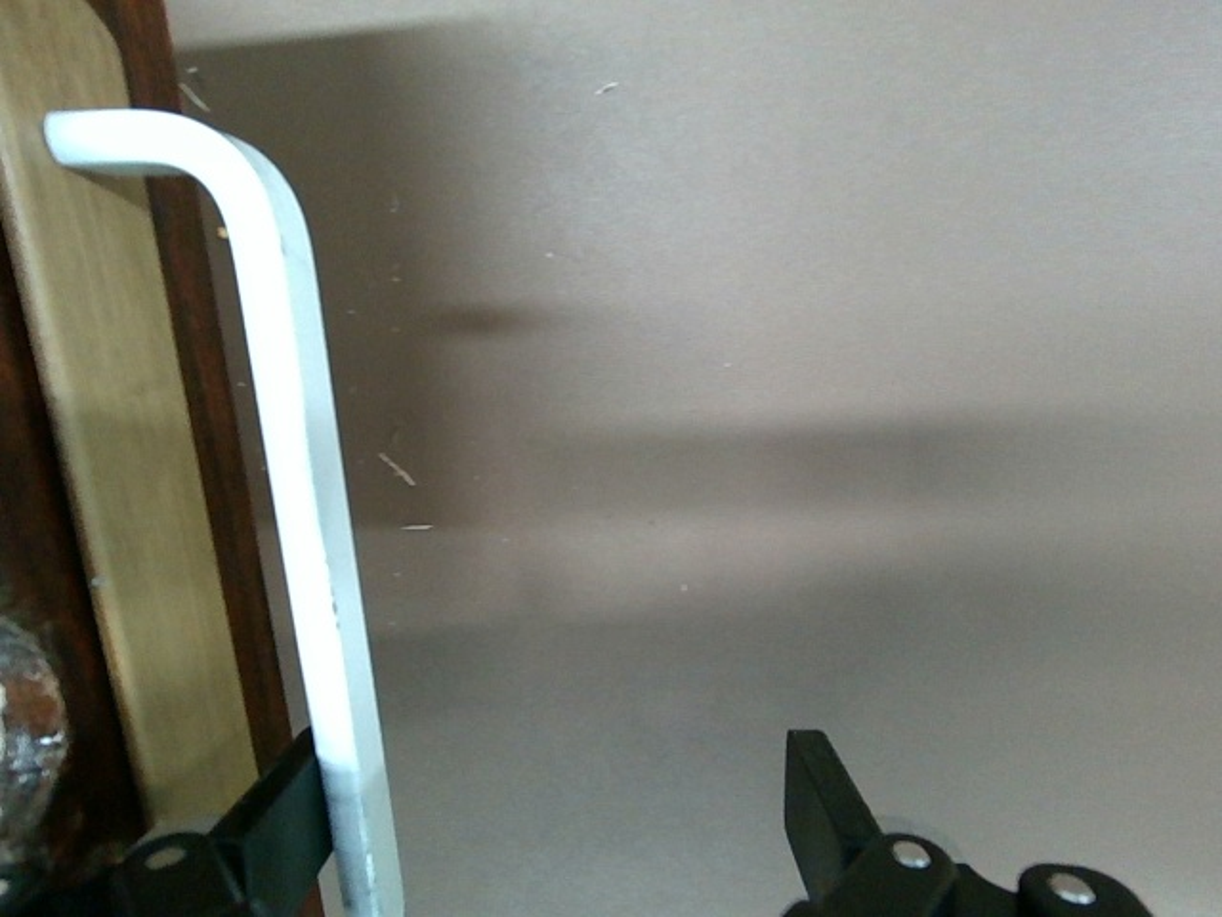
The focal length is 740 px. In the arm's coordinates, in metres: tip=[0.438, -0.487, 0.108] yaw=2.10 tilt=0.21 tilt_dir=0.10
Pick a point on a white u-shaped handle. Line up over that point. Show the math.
White u-shaped handle: at (128, 142)
Going straight down, the gripper lands at: (615, 549)
Gap right in the picture ≈ -0.063 m
Gap up in the picture ≈ 0.124 m
Picture right, in the arm's axes = (cos(yaw), sin(yaw)) = (cos(2.10), sin(2.10)) = (-0.505, 0.863)
Picture up, in the arm's axes = (-sin(yaw), cos(yaw)) = (-0.863, -0.505)
Move = gap right × picture right + gap up × picture up = -0.063 × (-0.505, 0.863) + 0.124 × (-0.863, -0.505) = (-0.075, -0.117) m
Target = tip + move = (0.438, -0.487) + (-0.075, -0.117) = (0.363, -0.604) m
Length of the move = √((-0.075)² + (-0.117)²) = 0.139 m
Lined up before moving (within 0.02 m)? 0.139 ≥ 0.02, so no
